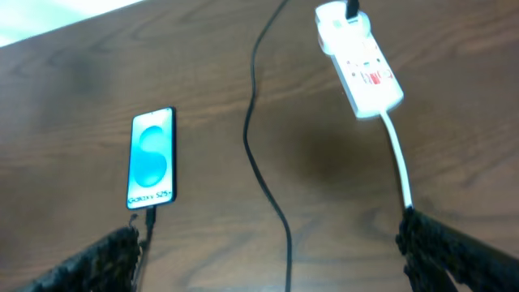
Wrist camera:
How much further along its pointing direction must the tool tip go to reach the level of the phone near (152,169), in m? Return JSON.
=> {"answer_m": 0.264}
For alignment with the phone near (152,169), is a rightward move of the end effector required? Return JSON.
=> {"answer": false}
